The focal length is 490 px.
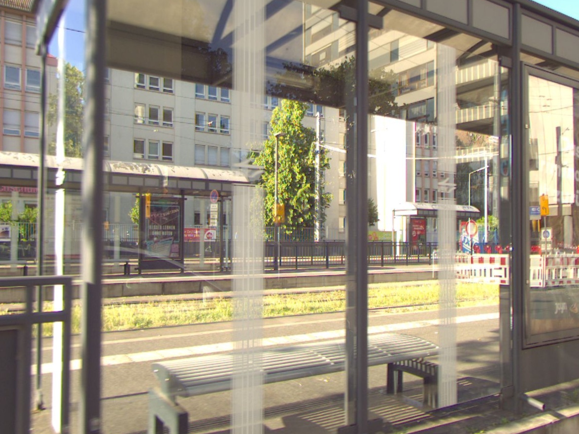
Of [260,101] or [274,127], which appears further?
[274,127]

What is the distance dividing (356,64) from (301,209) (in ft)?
134

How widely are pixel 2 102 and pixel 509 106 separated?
126 ft

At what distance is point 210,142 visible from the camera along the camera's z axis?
49.9 m

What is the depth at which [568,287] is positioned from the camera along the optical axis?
3.77m

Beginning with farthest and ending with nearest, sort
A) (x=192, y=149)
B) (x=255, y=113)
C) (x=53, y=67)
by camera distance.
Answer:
(x=192, y=149)
(x=53, y=67)
(x=255, y=113)

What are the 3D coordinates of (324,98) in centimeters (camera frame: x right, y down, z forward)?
(33, -112, 483)

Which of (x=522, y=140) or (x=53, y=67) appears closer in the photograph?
(x=53, y=67)

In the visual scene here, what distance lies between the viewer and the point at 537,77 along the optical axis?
11.8 feet

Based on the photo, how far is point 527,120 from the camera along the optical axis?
11.5 ft

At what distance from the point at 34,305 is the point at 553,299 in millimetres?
8786

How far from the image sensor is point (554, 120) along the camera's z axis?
372 centimetres

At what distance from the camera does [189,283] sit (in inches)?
475

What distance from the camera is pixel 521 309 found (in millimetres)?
3479

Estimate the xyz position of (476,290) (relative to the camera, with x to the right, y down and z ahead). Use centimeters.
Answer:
(475, 182, 1292)

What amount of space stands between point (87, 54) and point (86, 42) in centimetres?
8

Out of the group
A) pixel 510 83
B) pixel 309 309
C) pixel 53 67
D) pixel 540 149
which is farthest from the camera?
pixel 309 309

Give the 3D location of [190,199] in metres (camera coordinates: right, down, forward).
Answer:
(-10.06, -1.74, 48.39)

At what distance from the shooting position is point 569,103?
12.7 feet

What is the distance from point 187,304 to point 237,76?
8762mm

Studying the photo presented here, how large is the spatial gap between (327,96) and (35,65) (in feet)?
8.87

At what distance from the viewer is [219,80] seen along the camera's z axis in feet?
6.71
